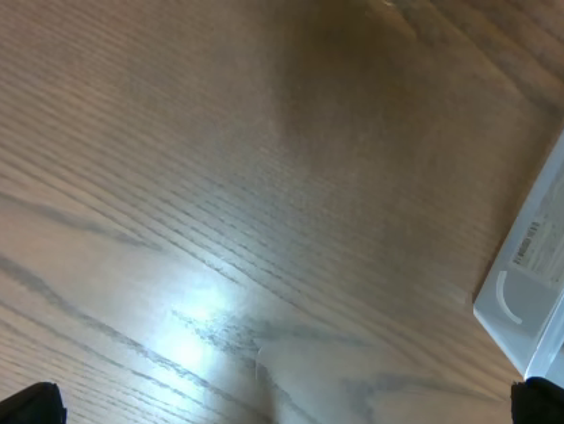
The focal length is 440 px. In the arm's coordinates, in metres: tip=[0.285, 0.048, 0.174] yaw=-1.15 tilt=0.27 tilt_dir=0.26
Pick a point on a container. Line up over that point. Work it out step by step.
Container: at (563, 291)
Where the gripper would land: (288, 242)
Error right in the image ≈ 0.120 m
Error up in the image ≈ -0.004 m
Image right, in the arm's axes = (cos(yaw), sin(yaw)) = (cos(-1.15), sin(-1.15)) = (0.408, -0.913)
Image up, in the arm's axes = (-sin(yaw), cos(yaw)) = (0.913, 0.408)
Move = error right · image right + error up · image up = 0.120 · (0.408, -0.913) + (-0.004) · (0.913, 0.408) = (0.045, -0.111) m
Target = tip + move = (0.285, 0.048) + (0.045, -0.111) = (0.330, -0.063) m
Distance to move = √(0.045² + (-0.111)²) = 0.120 m
Lined up to begin with (within 0.02 m)? 0.120 ≥ 0.02, so no
